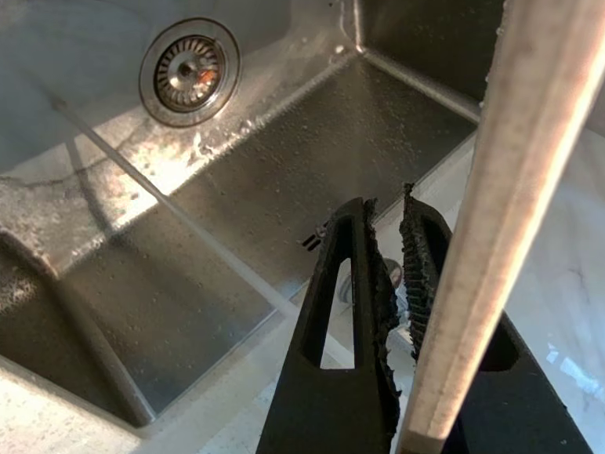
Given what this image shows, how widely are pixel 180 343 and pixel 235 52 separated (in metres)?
0.307

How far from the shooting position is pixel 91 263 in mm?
556

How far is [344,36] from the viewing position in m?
0.642

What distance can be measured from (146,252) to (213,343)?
0.430 ft

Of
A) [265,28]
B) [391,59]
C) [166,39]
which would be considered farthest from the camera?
[391,59]

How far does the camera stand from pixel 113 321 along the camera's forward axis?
51.9 cm

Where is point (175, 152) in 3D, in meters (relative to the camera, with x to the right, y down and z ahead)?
(-0.139, -0.082, 0.571)

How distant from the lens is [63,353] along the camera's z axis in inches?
16.73

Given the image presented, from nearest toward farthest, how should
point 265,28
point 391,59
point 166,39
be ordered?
1. point 166,39
2. point 265,28
3. point 391,59

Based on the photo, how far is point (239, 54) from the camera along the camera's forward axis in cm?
55.3

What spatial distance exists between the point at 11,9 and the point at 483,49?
1.439 feet

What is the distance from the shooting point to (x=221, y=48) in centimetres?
53.2

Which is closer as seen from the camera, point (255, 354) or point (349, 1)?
point (255, 354)

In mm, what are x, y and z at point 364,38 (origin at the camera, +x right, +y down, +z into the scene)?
(80, -246, 656)

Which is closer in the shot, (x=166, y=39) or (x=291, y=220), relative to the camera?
(x=166, y=39)

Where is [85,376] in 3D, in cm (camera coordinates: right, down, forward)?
(-17.9, 12.4, 42.8)

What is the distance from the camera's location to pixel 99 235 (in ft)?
1.844

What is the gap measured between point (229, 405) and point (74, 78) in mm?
337

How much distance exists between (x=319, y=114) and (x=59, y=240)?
0.324 m

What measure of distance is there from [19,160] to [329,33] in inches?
14.56

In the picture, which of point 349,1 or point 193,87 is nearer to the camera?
point 193,87

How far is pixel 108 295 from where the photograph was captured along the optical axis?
1.755 ft

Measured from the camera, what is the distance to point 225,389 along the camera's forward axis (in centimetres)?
49.2
